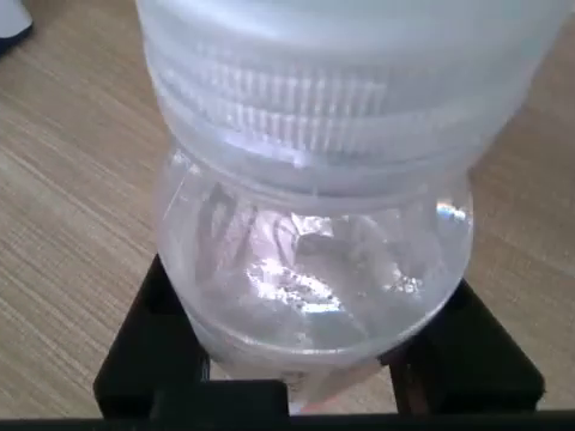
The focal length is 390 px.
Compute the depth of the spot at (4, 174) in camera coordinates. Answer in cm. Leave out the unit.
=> 23
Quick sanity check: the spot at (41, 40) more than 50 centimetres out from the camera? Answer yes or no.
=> No
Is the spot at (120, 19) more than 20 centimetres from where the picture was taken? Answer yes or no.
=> Yes
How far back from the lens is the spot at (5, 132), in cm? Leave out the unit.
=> 24
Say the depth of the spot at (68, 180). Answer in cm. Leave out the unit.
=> 23
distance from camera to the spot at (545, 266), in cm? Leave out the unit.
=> 24
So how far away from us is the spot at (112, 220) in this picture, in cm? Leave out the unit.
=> 23
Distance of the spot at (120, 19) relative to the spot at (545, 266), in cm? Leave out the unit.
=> 34
